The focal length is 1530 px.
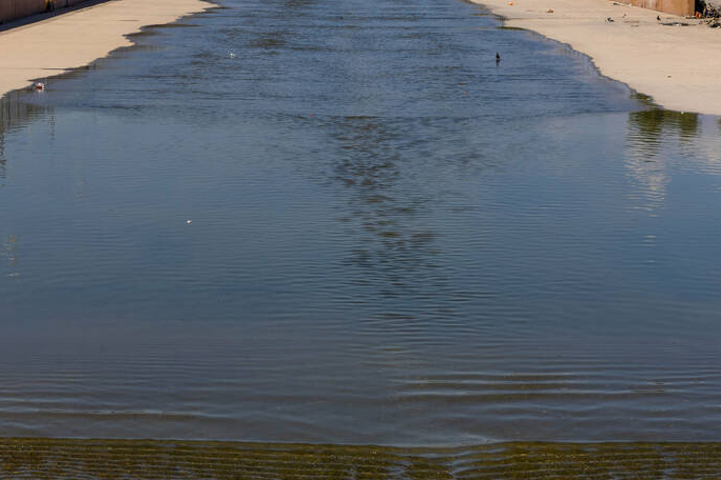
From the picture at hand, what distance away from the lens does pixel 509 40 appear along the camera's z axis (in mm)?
37284

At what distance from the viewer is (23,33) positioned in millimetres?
37061

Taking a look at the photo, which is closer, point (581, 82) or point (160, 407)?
point (160, 407)

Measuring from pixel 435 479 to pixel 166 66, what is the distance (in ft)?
72.8

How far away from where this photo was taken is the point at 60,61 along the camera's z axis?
28431 millimetres

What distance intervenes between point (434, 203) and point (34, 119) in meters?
7.72

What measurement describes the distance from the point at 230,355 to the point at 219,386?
635mm

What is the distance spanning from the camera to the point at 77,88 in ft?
77.0

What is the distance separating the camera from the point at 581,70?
93.7 ft

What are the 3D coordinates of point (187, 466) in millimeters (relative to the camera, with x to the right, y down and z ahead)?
(-753, 988, 6630)

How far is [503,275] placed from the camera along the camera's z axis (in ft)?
35.1

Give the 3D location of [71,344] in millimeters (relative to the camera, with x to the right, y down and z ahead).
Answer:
(-1646, 598, 8637)

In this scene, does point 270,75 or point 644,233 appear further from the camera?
point 270,75

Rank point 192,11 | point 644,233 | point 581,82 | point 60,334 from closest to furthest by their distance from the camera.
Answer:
1. point 60,334
2. point 644,233
3. point 581,82
4. point 192,11

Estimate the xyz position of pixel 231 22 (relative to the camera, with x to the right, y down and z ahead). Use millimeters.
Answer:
(-3743, -6318, 44174)

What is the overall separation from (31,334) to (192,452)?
2377 millimetres

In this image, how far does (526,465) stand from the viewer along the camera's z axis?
679cm

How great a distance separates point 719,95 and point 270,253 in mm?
13951

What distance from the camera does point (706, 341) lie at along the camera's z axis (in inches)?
358

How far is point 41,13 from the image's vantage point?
47.0 meters

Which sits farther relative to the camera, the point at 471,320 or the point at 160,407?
the point at 471,320

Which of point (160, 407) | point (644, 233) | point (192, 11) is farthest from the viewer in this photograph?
point (192, 11)

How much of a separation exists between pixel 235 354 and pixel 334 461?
1.91 m
